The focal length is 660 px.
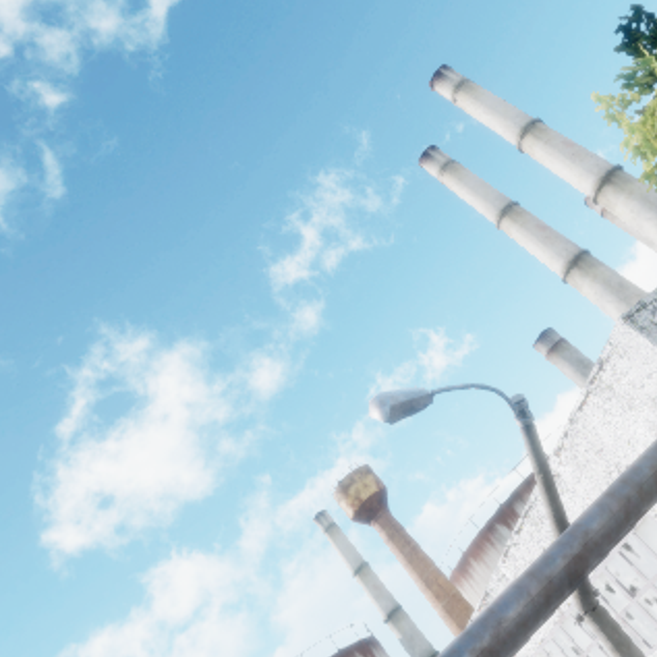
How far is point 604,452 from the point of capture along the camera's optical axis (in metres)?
18.2

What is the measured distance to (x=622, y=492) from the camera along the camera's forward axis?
10353 millimetres

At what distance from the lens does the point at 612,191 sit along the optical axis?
119 ft

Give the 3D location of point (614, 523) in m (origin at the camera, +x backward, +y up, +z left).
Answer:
(-10.09, -2.79, -4.33)

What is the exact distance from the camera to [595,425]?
17975 mm

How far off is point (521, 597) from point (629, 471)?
2.83 meters

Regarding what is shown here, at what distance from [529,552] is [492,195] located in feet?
92.2

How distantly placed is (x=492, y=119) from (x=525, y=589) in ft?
122

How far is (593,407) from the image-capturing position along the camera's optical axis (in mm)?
17665

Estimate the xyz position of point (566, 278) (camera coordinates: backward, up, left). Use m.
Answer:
(-42.76, 3.55, -16.08)

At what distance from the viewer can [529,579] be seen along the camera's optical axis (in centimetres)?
962

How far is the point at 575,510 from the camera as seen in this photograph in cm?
2079

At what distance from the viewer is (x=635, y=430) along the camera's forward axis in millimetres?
16775

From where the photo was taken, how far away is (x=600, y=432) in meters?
18.0

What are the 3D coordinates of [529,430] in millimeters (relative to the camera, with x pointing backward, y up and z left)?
(-10715, -1523, -3287)
